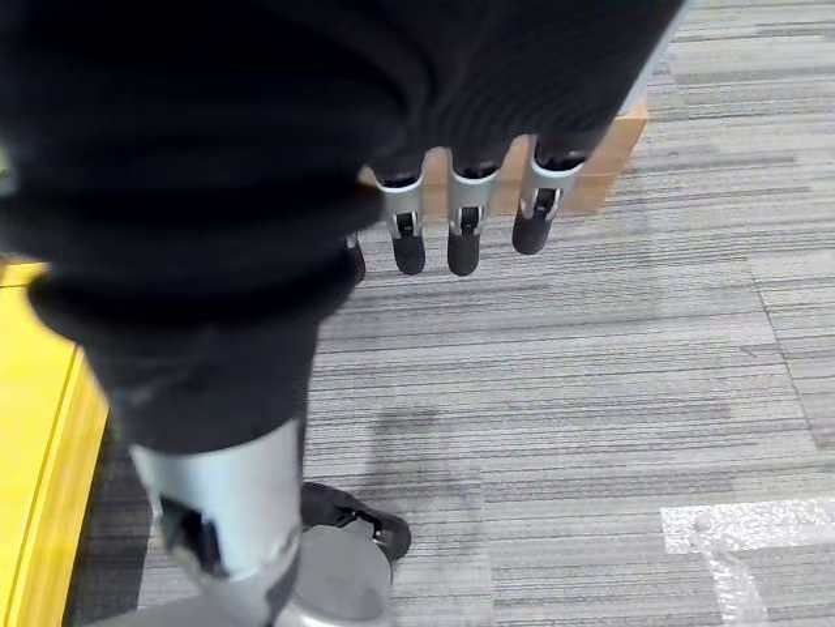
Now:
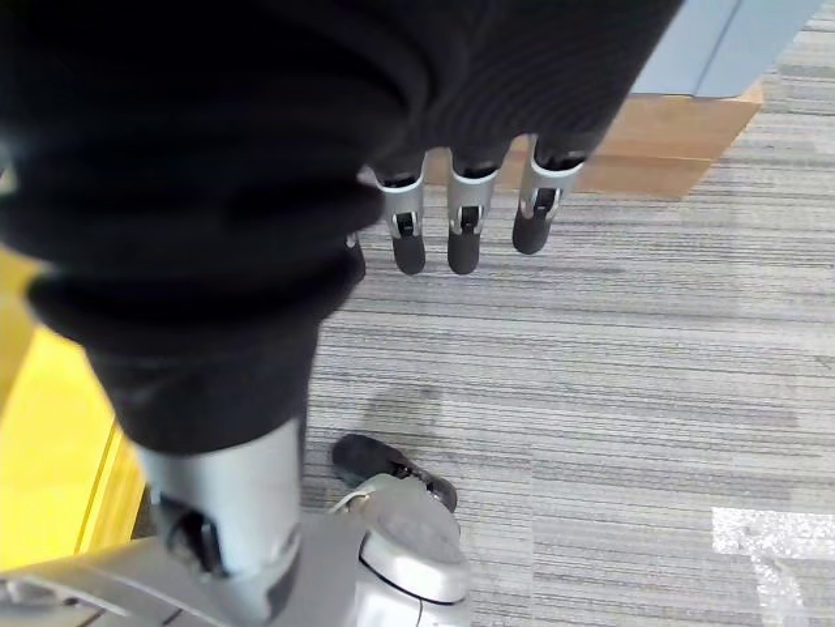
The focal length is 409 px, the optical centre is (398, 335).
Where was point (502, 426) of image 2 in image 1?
[451, 453]
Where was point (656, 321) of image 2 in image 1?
[586, 331]
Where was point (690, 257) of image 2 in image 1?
[611, 266]
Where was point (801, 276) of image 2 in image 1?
[717, 271]
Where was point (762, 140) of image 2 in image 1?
[666, 147]
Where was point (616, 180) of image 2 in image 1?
hidden
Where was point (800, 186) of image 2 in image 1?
[706, 186]
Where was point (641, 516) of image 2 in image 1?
[593, 527]
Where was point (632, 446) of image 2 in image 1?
[577, 456]
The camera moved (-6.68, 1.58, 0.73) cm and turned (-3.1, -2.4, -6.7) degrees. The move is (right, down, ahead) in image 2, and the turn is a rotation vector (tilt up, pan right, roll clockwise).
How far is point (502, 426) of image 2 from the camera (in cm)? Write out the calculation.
Match in image 1: (451, 453)
Lens distortion: small
With the camera's turn undone = (451, 453) rotated by (3.1, 2.4, 6.7) degrees = (455, 436)
Disparity in x = 455 - 502 = -47 px
Pixels from centre = 455 - 398 = 57 px
Depth = (focal length × move right - pixels from centre × move ahead) / disparity = (409 × (-6.68) - 57 × 0.73) / (-47) = (-2732.12 - 41.61) / (-47) = -2773.73 / (-47) = 59.0 cm
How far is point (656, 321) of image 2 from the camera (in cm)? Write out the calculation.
Match in image 1: (586, 331)
Lens distortion: small
With the camera's turn undone = (586, 331) rotated by (3.1, 2.4, 6.7) degrees = (608, 332)
Disparity in x = 608 - 656 = -48 px
Pixels from centre = 608 - 398 = 210 px
Depth = (focal length × move right - pixels from centre × move ahead) / disparity = (409 × (-6.68) - 210 × 0.73) / (-48) = (-2732.12 - 153.3) / (-48) = -2885.42 / (-48) = 60.1 cm
